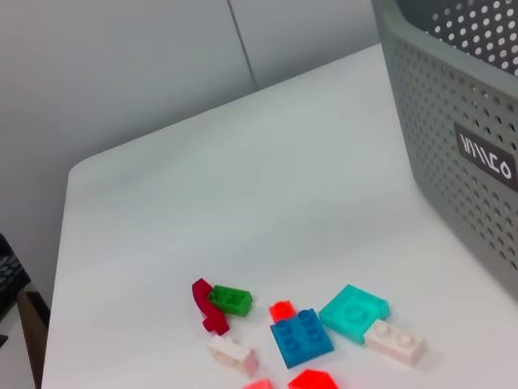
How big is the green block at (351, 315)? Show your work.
True size ≈ 3.4 cm
Edges: (337, 331), (372, 294)
Size in the image = √((372 - 337)² + (331 - 294)²) = 51 px
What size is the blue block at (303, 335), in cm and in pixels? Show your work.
True size ≈ 3.0 cm
Edges: (279, 346), (323, 328)
Size in the image = √((323 - 279)² + (346 - 328)²) = 48 px
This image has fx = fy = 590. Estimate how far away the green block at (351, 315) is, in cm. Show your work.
Depth = focal length × true size / size in the image = 590 × 3.4 / 51 = 39.3 cm
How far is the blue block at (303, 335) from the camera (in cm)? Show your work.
Depth = focal length × true size / size in the image = 590 × 3.0 / 48 = 36.9 cm
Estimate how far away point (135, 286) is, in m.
0.49
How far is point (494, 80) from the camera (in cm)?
26.5
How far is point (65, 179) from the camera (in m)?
0.79
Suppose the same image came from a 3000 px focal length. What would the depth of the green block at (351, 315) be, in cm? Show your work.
Depth = focal length × true size / size in the image = 3000 × 3.4 / 51 = 200.0 cm
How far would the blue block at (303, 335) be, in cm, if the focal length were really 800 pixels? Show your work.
Depth = focal length × true size / size in the image = 800 × 3.0 / 48 = 50.0 cm
